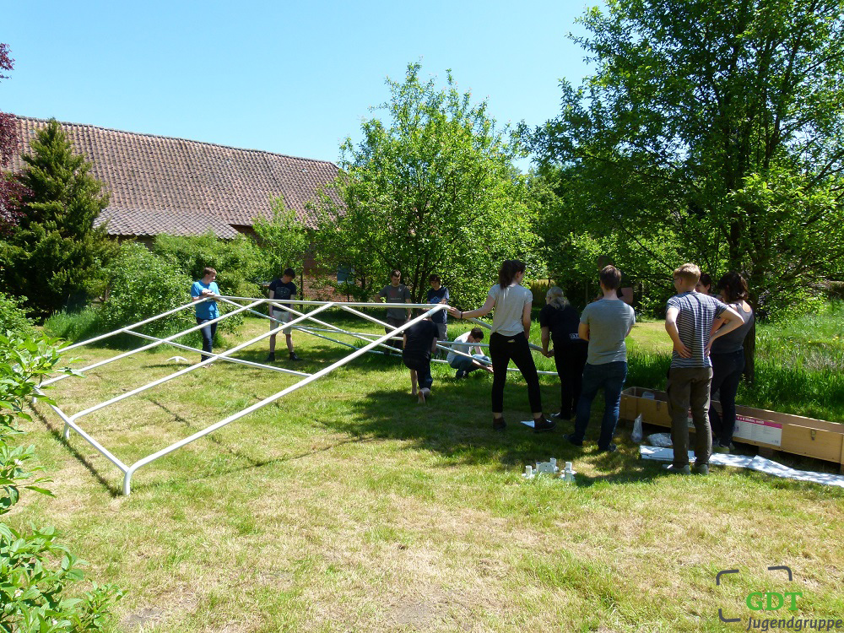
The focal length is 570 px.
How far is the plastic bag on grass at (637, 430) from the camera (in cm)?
604.7
